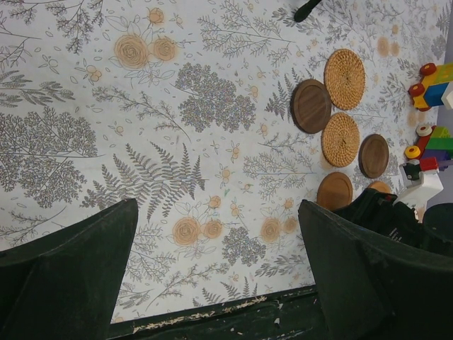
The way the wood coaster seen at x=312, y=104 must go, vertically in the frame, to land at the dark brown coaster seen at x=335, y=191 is down.
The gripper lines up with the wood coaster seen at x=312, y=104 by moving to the right.
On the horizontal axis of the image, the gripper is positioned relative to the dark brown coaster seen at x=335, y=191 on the left.
